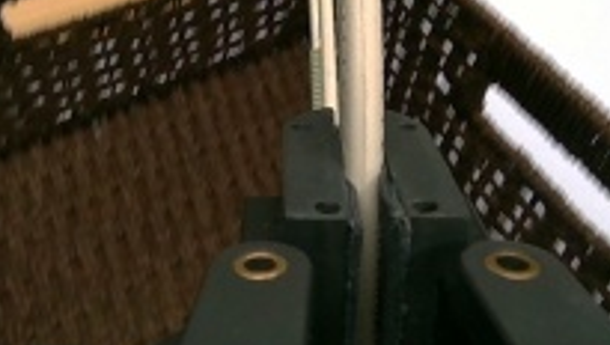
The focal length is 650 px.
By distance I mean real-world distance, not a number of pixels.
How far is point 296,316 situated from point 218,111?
30.6cm

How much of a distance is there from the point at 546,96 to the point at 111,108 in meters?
0.23

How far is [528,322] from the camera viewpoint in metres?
0.07

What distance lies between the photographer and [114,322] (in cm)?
29.5

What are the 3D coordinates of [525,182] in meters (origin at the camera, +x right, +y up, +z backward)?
(0.091, -0.004, -0.271)

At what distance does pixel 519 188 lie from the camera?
0.28 m

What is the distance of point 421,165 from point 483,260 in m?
0.02

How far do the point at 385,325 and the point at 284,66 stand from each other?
0.31 metres

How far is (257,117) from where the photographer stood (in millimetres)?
363

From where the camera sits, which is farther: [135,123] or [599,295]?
[135,123]

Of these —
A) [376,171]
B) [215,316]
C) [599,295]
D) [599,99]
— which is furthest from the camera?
[599,99]

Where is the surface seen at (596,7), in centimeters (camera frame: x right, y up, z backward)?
(19.8, 11.2, -43.6)

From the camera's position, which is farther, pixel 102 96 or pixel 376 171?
pixel 102 96

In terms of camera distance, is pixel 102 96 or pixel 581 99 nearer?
pixel 581 99

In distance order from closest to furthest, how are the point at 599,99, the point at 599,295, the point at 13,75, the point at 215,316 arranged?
the point at 215,316, the point at 599,295, the point at 13,75, the point at 599,99

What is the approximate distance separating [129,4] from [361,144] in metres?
0.26

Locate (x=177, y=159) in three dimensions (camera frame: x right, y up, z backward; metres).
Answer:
(-0.069, 0.008, -0.344)

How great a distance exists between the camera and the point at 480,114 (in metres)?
0.28

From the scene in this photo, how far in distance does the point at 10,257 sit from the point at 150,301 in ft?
0.24

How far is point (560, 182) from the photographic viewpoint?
351 mm

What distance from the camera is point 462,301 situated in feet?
0.24

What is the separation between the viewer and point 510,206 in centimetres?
28.3

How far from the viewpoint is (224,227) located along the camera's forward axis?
1.060ft
